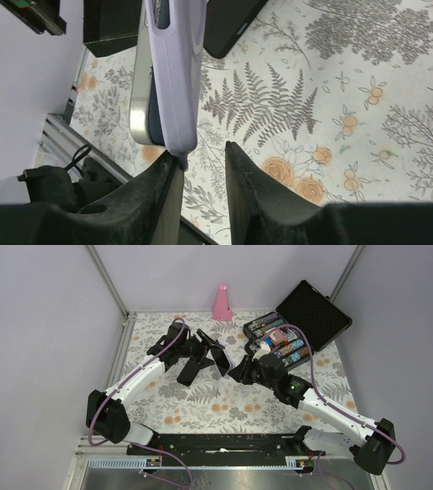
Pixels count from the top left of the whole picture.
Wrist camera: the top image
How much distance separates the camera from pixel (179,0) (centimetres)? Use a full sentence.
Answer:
Pixel (179,0) appears at a camera distance of 11.6 cm.
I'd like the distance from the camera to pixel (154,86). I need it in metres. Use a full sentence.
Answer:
Pixel (154,86) sits 0.118 m from the camera.
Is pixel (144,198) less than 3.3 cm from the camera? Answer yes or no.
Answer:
No
